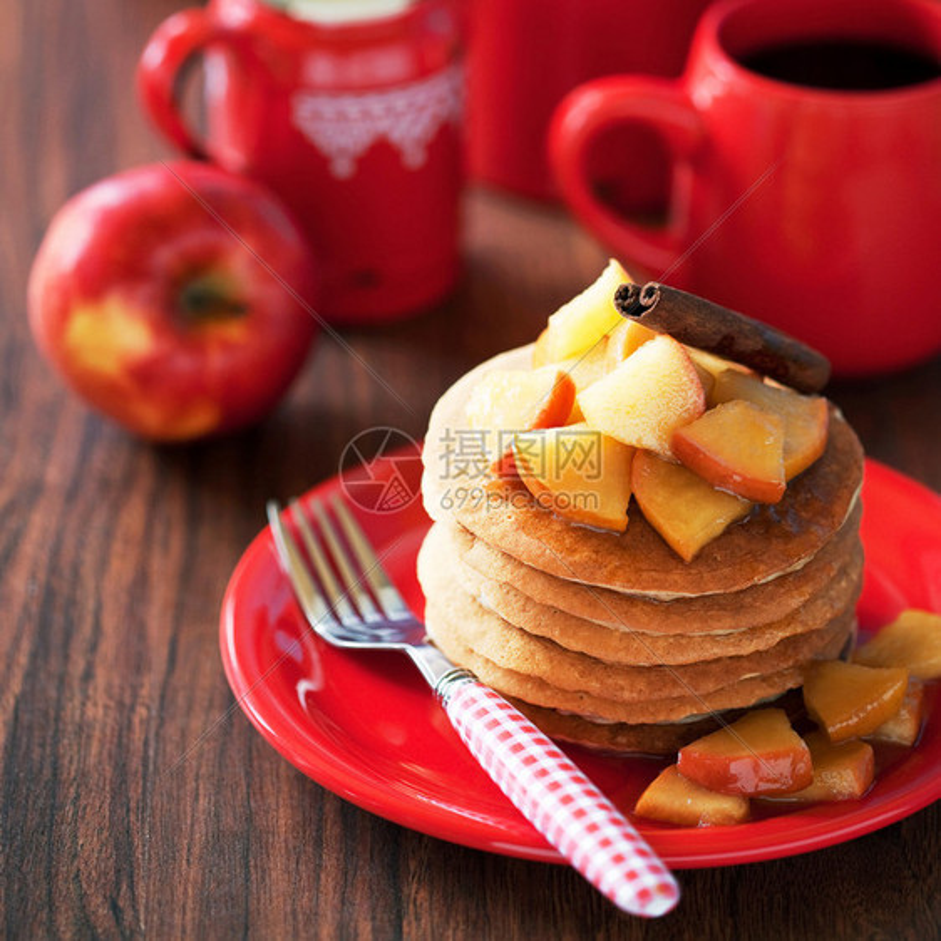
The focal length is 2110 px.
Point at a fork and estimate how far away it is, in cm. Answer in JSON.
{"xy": [467, 704], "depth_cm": 47.5}
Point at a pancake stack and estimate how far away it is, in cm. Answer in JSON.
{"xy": [633, 595], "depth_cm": 46.5}
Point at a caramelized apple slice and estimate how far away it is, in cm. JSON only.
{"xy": [750, 757], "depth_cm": 45.9}
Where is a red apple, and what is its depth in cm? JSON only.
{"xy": [173, 298], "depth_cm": 59.5}
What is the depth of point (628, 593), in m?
0.47
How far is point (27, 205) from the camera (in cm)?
72.6
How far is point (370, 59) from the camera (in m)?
0.62
